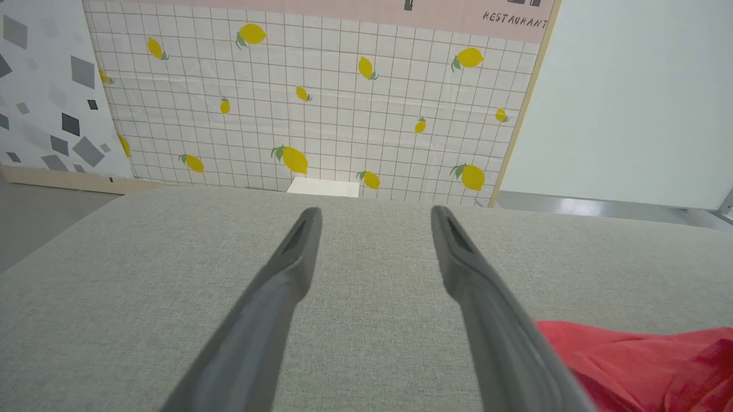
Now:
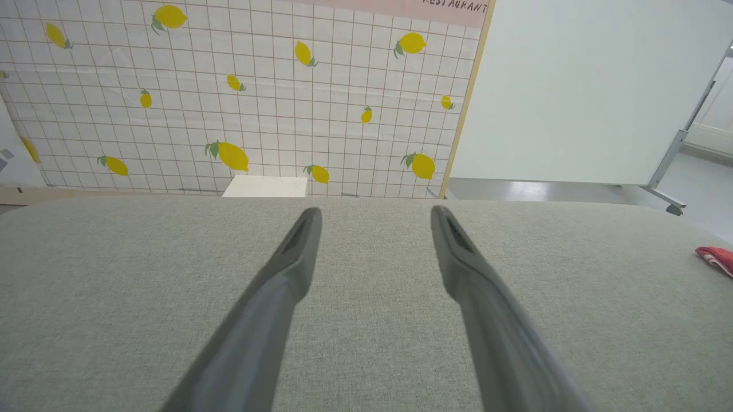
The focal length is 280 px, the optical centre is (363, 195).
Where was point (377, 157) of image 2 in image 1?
[427, 166]
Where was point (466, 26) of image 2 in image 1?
[525, 41]
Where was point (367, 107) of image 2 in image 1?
[422, 118]
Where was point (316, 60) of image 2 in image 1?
[377, 74]
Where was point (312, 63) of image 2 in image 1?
[373, 76]
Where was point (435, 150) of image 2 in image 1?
[486, 162]
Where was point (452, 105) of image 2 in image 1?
[507, 118]
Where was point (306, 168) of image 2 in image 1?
[359, 174]
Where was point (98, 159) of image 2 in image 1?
[180, 156]
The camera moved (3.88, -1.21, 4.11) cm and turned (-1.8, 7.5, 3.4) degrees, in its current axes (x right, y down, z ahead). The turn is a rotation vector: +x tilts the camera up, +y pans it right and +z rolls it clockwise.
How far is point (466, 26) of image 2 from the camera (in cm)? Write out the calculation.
In image 1: (525, 41)
Lens distortion: small
With the camera's turn undone = (525, 41) rotated by (1.8, -7.5, -3.4) degrees = (473, 31)
Shift in x = 473 − 466 = 7 px, too small to triangulate
Depth by eye ≈ 73.5 cm
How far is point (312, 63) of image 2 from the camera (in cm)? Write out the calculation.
In image 1: (373, 76)
Lens distortion: small
With the camera's turn undone = (373, 76) rotated by (1.8, -7.5, -3.4) degrees = (329, 65)
Shift in x = 329 − 312 = 17 px
Pixels from centre = 329 − 363 = -34 px
Depth = (focal length × move right − pixels from centre × move ahead) ÷ shift = (280 × 3.88 − (-34) × 4.11) ÷ 17 = (1086.4 − (-139.74)) ÷ 17 = 1226.14 ÷ 17 = 72.1 cm
